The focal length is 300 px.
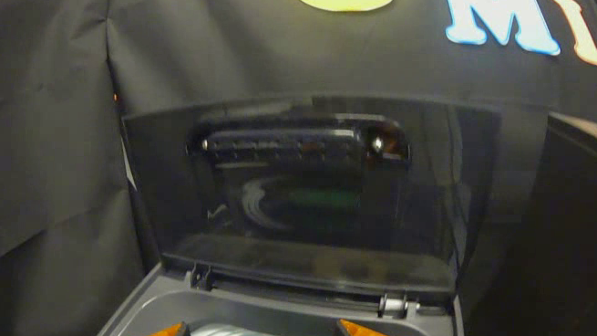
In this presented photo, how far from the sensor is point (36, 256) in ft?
1.483

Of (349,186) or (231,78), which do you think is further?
(231,78)

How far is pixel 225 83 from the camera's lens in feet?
2.367

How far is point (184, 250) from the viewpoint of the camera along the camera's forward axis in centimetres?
38.5

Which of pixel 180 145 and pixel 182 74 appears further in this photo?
pixel 182 74

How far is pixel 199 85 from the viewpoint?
2.312 feet

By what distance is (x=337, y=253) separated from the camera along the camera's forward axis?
0.336 metres

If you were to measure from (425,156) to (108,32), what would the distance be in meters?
0.804

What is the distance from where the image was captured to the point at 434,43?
670 millimetres

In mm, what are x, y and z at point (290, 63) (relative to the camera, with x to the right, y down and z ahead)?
(-15, -304, 714)

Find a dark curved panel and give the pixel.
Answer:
(595, 266)

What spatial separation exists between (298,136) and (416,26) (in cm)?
64.0

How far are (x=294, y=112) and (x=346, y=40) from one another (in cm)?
53.8

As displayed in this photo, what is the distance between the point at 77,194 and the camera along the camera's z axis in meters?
0.567

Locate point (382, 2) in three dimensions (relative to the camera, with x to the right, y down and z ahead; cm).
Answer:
(23.2, -50.9, 65.5)

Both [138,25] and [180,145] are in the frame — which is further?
[138,25]

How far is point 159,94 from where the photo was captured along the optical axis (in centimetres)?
68.9

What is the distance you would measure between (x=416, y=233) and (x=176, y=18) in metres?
0.759
